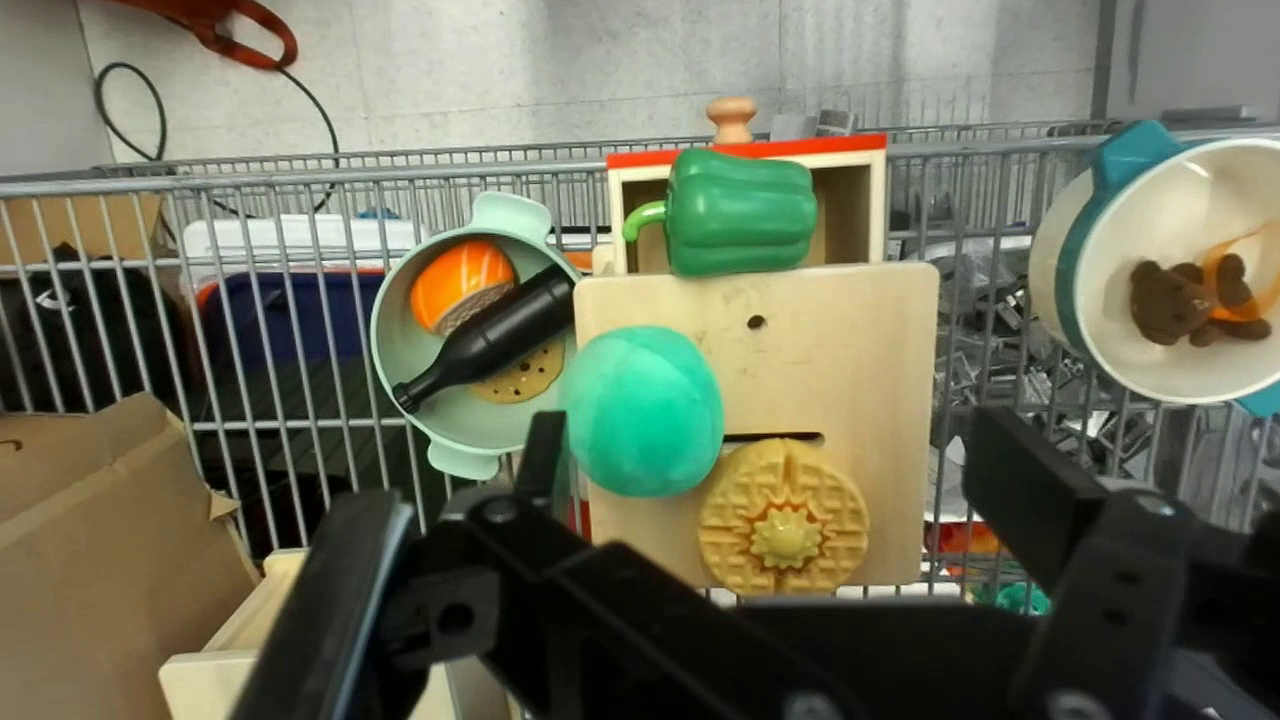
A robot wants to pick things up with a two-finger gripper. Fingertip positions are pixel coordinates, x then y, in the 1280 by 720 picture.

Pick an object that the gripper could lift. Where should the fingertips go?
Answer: [[530, 390], [751, 418]]

